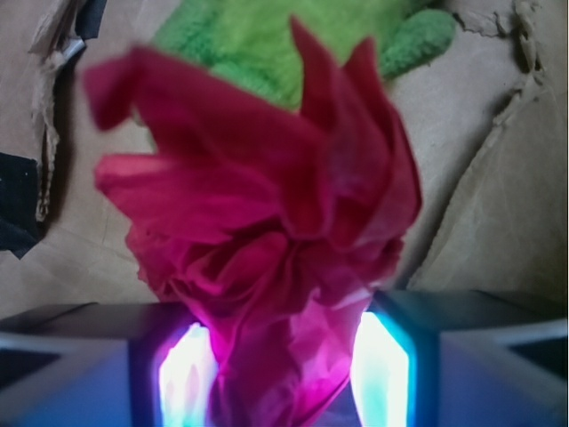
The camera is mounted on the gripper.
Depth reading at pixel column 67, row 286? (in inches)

3.0 inches

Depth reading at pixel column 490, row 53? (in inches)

2.6 inches

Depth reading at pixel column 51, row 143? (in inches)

2.7 inches

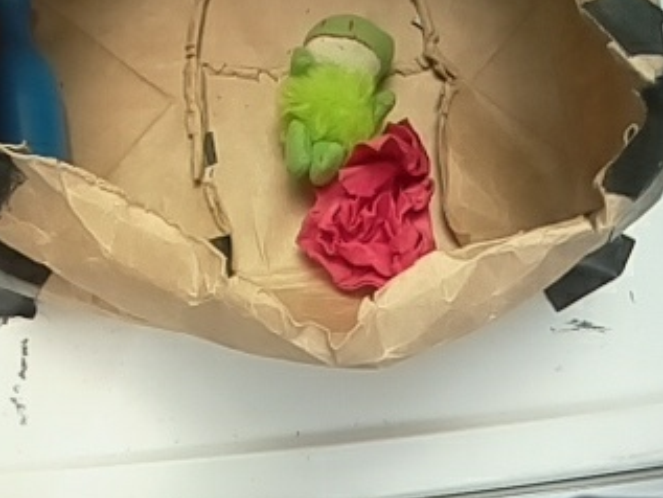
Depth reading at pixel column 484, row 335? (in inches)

11.9 inches

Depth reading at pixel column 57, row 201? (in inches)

6.8 inches

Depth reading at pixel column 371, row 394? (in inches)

11.5 inches

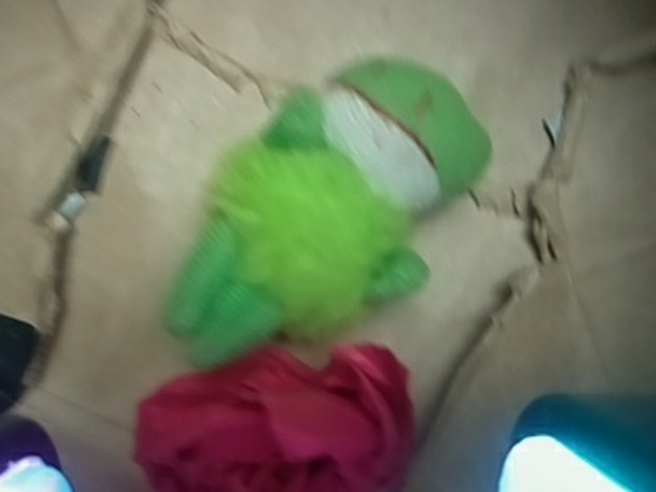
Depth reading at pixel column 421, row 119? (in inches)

4.4 inches

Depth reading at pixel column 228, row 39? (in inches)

5.3 inches

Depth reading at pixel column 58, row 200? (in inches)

5.1 inches

